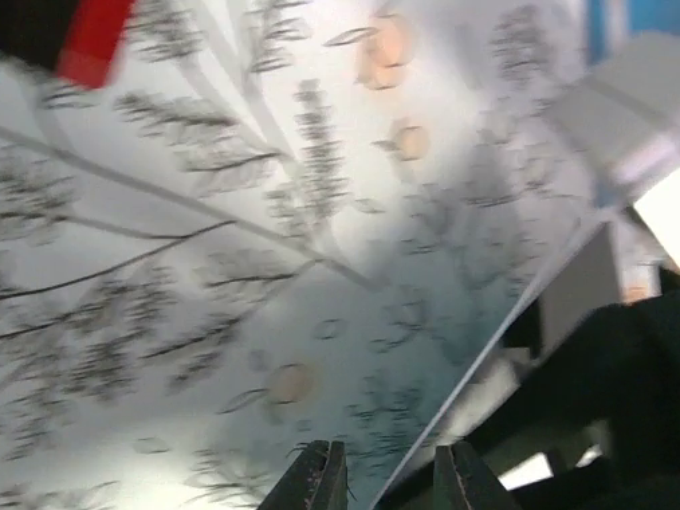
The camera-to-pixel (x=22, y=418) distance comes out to 0.091m.
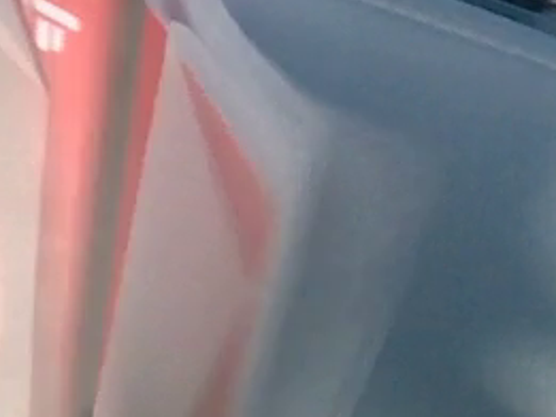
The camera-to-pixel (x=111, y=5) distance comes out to 0.109m.
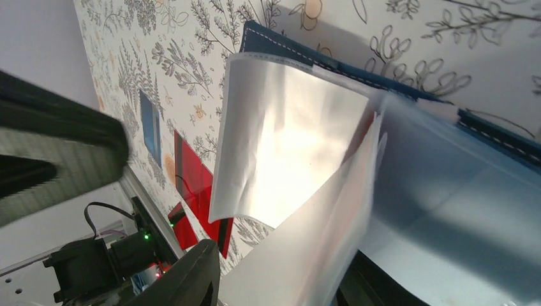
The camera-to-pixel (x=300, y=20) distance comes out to 0.118m.
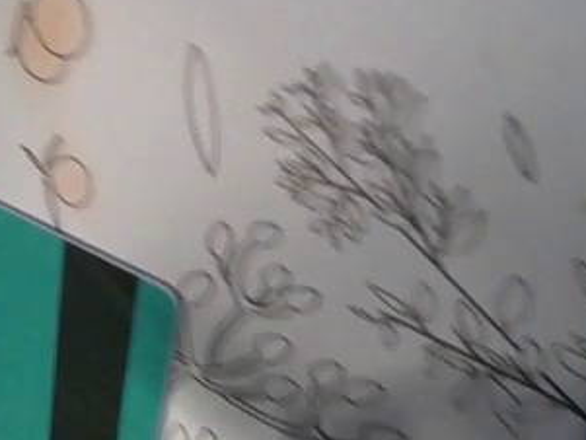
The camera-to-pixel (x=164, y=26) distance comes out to 0.089m.
